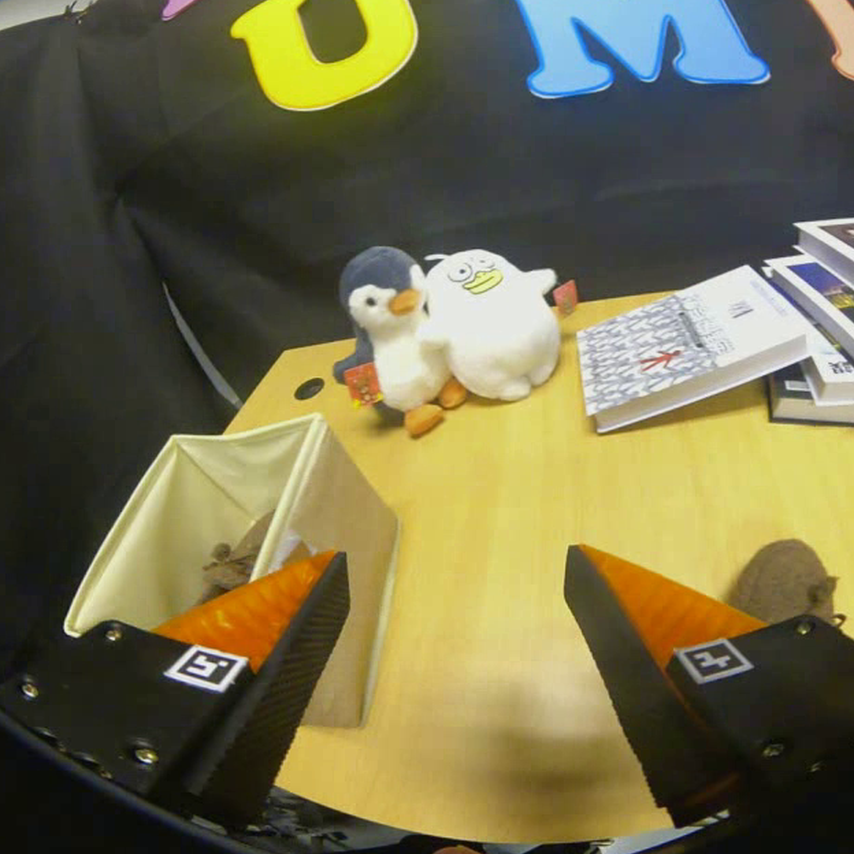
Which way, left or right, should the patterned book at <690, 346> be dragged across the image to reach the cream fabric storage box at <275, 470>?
left
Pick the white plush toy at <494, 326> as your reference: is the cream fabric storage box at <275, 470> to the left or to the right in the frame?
left
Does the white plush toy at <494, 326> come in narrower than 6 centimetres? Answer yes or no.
no
